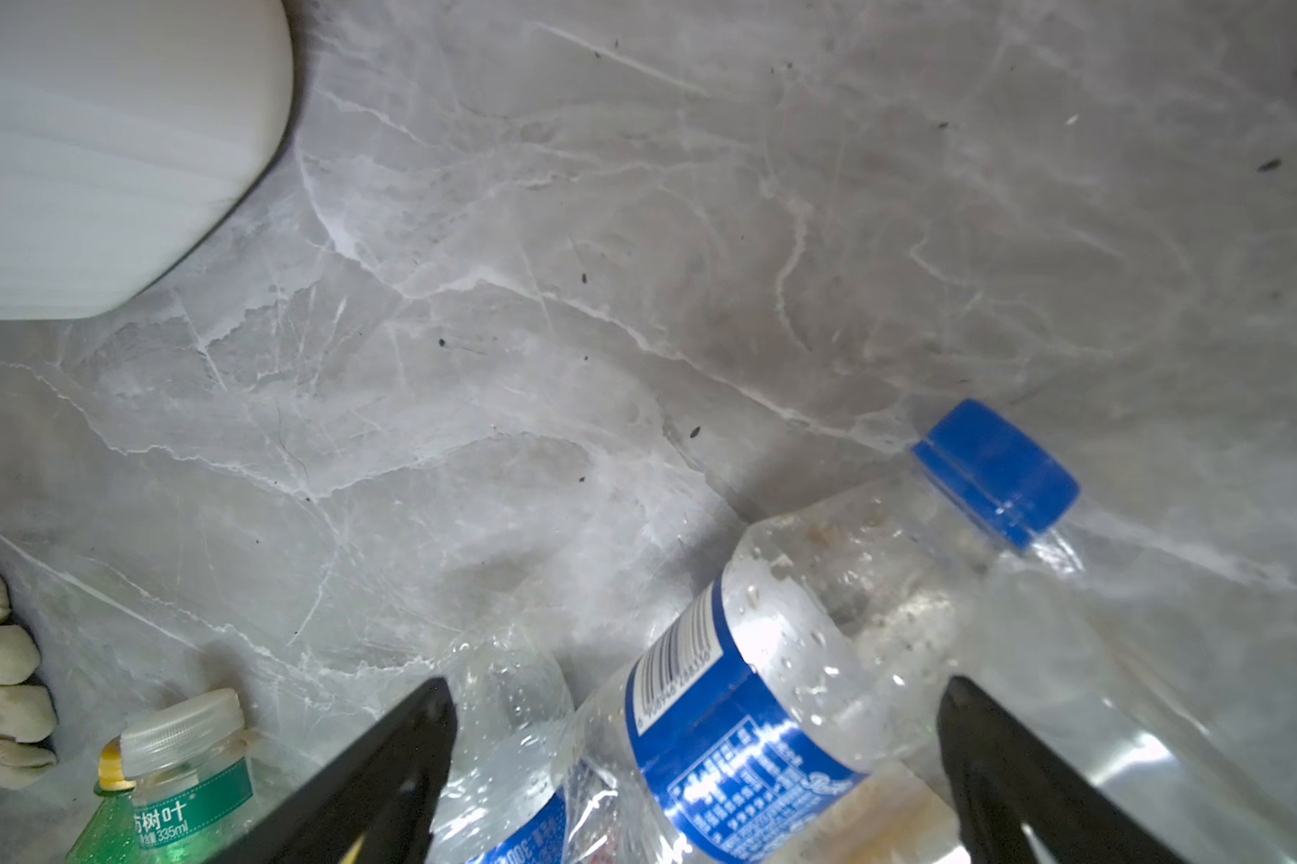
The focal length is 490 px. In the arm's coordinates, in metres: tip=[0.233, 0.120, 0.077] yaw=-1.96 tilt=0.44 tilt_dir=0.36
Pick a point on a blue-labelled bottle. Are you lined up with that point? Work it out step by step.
Blue-labelled bottle: at (785, 657)
Going straight down, the gripper lands at: (717, 651)
Error right in the picture ~ 0.016 m
Error up in the picture ~ 0.002 m
Picture right, in the arm's axes = (cos(yaw), sin(yaw)) = (cos(-1.96), sin(-1.96)) = (-0.379, -0.925)
Picture up, in the arm's axes = (-sin(yaw), cos(yaw)) = (0.925, -0.379)
Move = error right * picture right + error up * picture up = 0.016 * (-0.379, -0.925) + 0.002 * (0.925, -0.379) = (-0.004, -0.016) m
Goal = tip + move = (0.233, 0.120) + (-0.004, -0.016) = (0.229, 0.104) m
Distance to move = sqrt((-0.004)**2 + (-0.016)**2) = 0.016 m
Lined up (within 0.02 m)? 0.016 < 0.02, so yes
